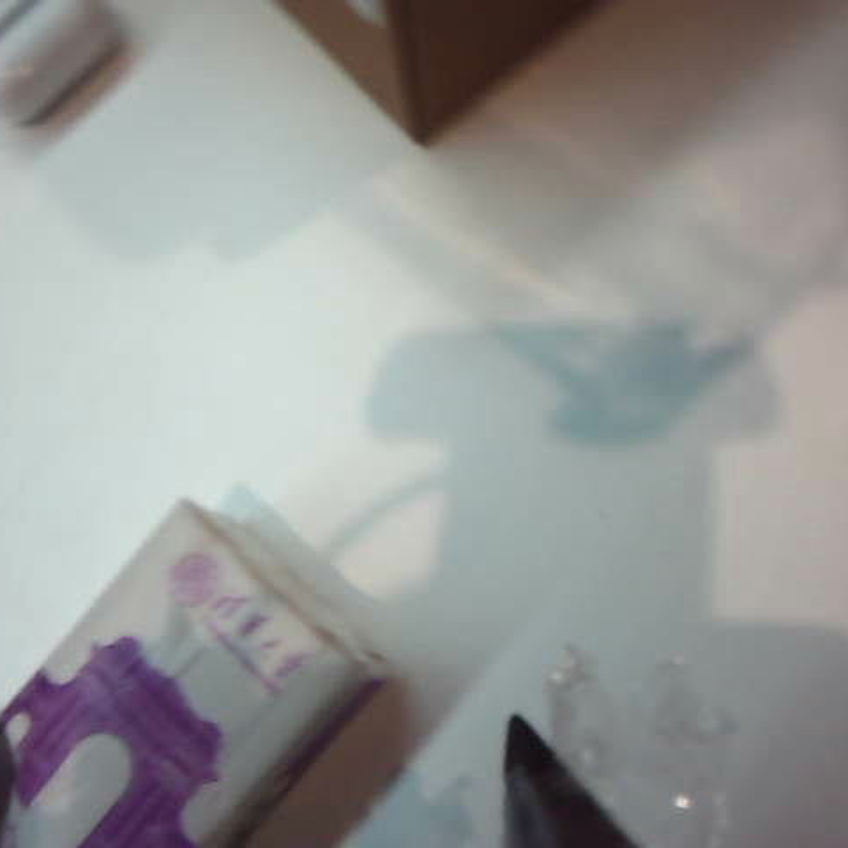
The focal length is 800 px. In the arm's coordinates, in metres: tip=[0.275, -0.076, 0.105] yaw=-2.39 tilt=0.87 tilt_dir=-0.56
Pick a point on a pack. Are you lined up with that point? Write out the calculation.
Pack: pixel (195, 698)
Going straight down, the gripper lands at: (395, 727)
Offset right in the picture ≈ -0.028 m
Offset up in the picture ≈ 0.005 m
Picture right, in the arm's axes = (cos(yaw), sin(yaw)) = (cos(-2.39), sin(-2.39)) = (-0.731, -0.683)
Picture up, in the arm's axes = (-sin(yaw), cos(yaw)) = (0.683, -0.731)
Move = offset right × picture right + offset up × picture up = -0.028 × (-0.731, -0.683) + 0.005 × (0.683, -0.731) = (0.024, 0.015) m
Target = tip + move = (0.275, -0.076) + (0.024, 0.015) = (0.299, -0.061) m
Distance to move = √(0.024² + 0.015²) = 0.028 m
Lined up (within 0.02 m)? 0.028 ≥ 0.02, so no
